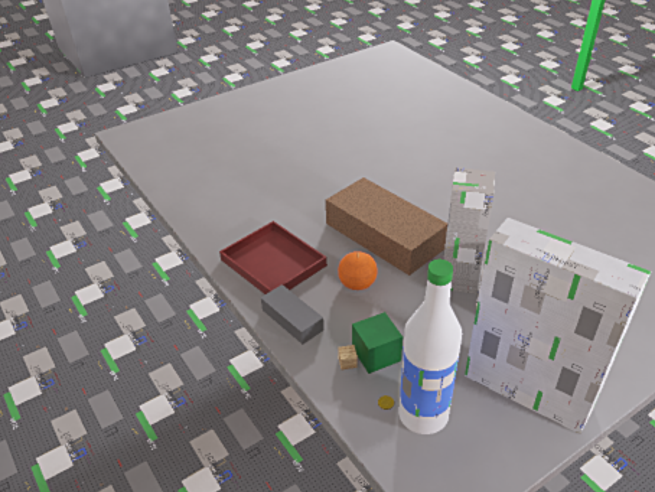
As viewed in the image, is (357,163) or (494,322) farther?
(357,163)

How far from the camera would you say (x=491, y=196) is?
1.019 m

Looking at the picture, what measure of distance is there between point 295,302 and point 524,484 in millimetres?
473

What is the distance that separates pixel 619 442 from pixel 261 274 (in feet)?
3.842

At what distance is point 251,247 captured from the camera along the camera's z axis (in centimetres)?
127.4

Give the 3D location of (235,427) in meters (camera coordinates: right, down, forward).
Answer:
(-0.260, 0.516, 1.809)

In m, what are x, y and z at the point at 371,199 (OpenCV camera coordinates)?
(0.088, -0.092, 1.282)

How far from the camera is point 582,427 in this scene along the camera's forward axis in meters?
0.915

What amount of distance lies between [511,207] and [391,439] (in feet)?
2.078

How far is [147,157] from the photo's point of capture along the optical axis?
1.541 meters

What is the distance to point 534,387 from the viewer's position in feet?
3.052

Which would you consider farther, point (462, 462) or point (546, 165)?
point (546, 165)

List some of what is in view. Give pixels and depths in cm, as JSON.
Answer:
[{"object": "tray", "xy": [273, 258], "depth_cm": 124.6}, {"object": "block", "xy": [292, 313], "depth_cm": 109.2}, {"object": "box", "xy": [387, 225], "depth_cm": 121.7}]

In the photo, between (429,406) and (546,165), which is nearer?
(429,406)

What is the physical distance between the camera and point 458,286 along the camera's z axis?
1.156m

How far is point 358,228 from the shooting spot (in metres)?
1.250

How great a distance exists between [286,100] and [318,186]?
413 mm

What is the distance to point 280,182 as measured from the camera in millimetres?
1448
